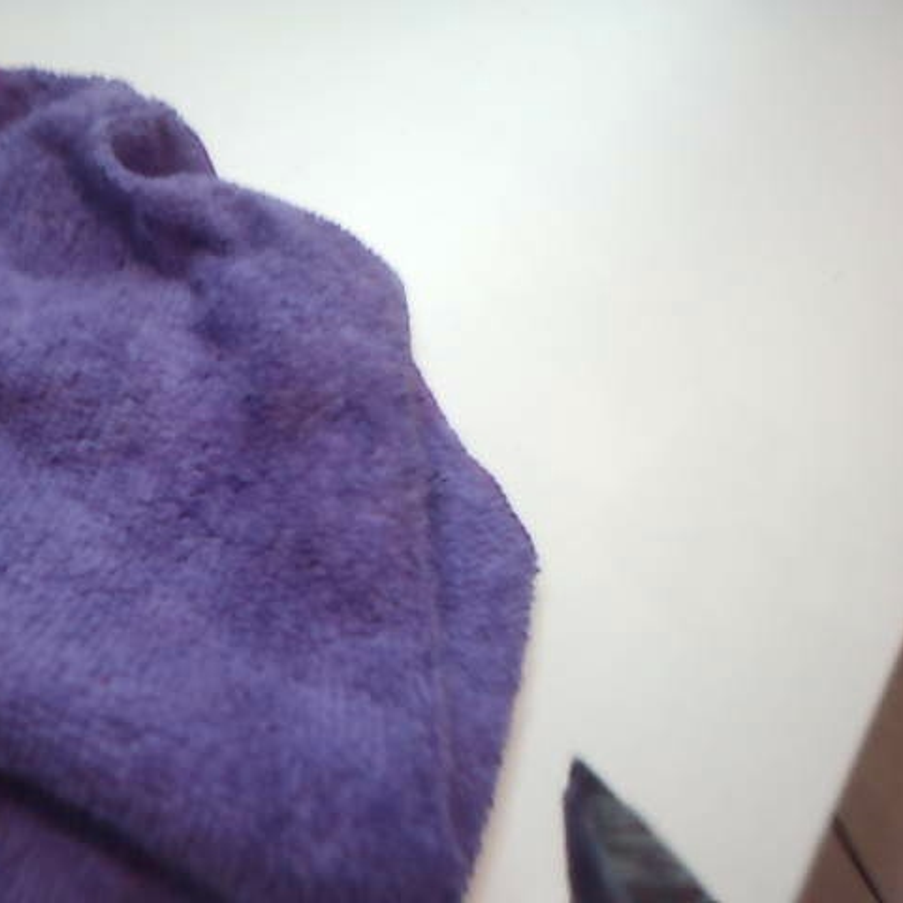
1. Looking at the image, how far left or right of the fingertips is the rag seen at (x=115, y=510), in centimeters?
4 cm to the left
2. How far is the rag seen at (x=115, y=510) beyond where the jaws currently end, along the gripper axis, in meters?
about 0.07 m
